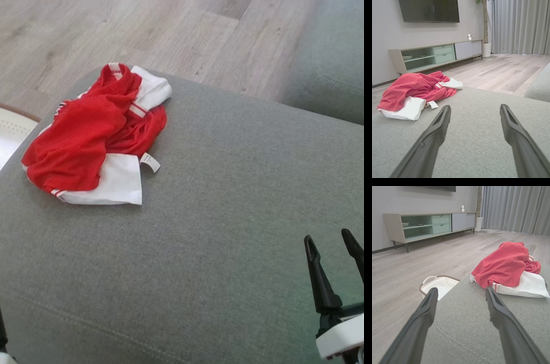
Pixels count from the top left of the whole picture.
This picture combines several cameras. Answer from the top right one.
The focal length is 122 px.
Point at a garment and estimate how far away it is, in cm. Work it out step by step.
Position in the image: (414, 90)
Edge pixels: (382, 97), (449, 80)
Span in the image = √((449 - 382)² + (97 - 80)²) = 69 px
Physical span ≈ 24.6 cm
Distance = focal length × physical span / span in the image = 122 × 24.6 / 69 = 43.5 cm
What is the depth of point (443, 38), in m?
2.627
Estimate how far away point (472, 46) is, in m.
2.832
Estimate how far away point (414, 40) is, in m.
2.175
